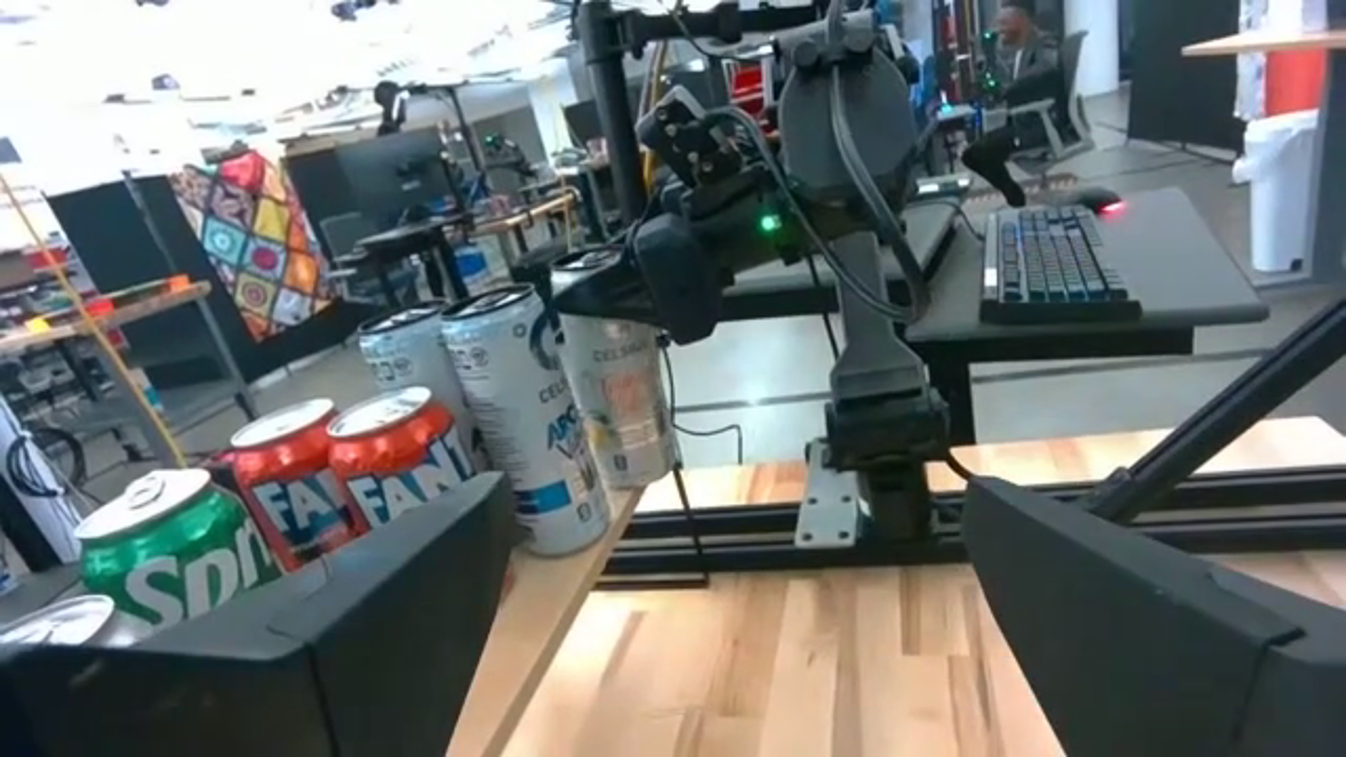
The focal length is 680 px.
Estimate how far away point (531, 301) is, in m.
0.37
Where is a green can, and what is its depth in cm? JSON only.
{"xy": [175, 547], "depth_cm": 29.1}
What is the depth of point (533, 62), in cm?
489.2
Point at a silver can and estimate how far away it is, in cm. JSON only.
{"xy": [610, 348], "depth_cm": 42.5}
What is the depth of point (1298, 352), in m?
0.42
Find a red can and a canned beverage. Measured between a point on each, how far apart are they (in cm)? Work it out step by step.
Red can: pixel (400, 455), depth ≈ 33.4 cm
Canned beverage: pixel (497, 324), depth ≈ 36.0 cm
Offset across the image ≈ 7.8 cm
Depth offset = 36.0 - 33.4 = 2.6 cm
Total distance = √(offset across the image² + depth offset²) = √(7.8² + 2.6²) = 8.2 cm
